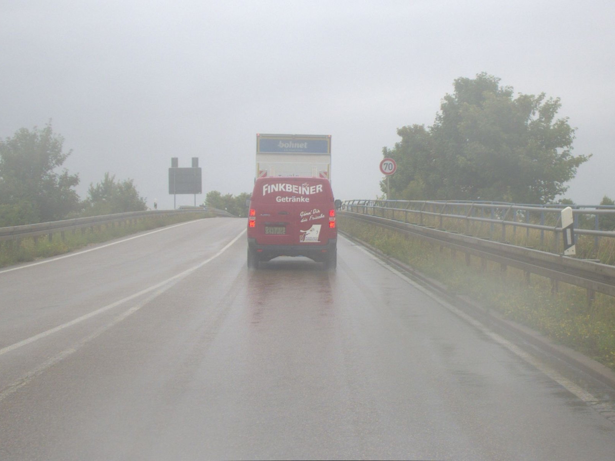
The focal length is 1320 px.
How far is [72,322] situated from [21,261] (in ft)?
46.1

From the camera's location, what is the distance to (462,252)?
27.7 metres

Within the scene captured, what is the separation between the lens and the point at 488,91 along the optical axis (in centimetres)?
6328

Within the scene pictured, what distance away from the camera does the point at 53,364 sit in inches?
471

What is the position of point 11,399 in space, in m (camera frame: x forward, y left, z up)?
(10.05, 2.25, -1.28)

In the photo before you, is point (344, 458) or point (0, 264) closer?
point (344, 458)

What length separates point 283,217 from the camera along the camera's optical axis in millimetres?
26104

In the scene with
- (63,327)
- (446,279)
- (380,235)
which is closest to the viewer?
(63,327)

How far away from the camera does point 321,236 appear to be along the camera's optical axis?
26098 millimetres

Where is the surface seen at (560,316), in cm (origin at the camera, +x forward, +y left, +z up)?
(1474, -284, -96)

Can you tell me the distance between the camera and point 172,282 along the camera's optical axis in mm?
22683

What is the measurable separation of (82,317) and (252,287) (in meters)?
9.98

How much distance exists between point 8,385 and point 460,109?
5484 cm

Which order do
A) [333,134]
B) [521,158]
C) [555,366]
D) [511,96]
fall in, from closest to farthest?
1. [555,366]
2. [333,134]
3. [521,158]
4. [511,96]

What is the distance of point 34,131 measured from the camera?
5829 cm

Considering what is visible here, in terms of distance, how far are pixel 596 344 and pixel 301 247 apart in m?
14.0

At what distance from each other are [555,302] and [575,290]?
3.97ft

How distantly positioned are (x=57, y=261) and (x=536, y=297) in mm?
15824

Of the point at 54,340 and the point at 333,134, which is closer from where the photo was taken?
the point at 54,340

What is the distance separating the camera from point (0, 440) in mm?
8366

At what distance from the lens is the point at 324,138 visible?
44.0m

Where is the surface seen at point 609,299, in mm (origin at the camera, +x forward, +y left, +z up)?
(15715, -3620, -815)

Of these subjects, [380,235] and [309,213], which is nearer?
[309,213]
